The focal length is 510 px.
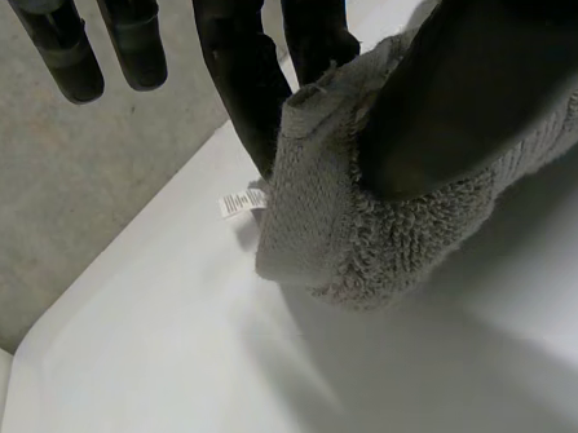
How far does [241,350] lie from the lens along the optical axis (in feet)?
1.017

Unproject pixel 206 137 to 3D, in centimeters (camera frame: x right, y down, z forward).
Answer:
(-11.9, -11.3, 73.8)

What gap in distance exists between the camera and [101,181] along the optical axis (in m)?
0.695

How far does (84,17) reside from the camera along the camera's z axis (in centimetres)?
64.4

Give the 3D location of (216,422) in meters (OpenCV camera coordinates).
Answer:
(-0.040, 0.115, 0.280)

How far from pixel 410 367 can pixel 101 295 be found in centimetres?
44.4

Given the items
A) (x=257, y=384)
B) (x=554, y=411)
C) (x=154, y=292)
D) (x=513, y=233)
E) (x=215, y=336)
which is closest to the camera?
(x=554, y=411)

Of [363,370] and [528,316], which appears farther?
[363,370]

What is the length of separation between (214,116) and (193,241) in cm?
29.6

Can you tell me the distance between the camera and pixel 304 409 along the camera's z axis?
24.3 cm

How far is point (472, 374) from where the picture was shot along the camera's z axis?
0.195 m

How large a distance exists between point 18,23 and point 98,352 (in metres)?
0.415

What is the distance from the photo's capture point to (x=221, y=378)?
305 millimetres

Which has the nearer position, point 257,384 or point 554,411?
point 554,411

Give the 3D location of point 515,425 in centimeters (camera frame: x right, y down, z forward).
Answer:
(7.9, 7.3, 17.2)

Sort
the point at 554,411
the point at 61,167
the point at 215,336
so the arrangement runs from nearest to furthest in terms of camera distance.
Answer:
the point at 554,411
the point at 215,336
the point at 61,167

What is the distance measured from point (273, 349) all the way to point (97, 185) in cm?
49.2

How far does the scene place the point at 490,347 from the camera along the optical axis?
0.198 m

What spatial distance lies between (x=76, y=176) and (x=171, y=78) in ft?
0.601

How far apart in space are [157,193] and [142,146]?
0.222ft

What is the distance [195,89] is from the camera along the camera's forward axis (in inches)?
28.28

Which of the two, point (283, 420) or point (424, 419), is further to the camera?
point (283, 420)

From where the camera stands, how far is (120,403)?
0.368 metres
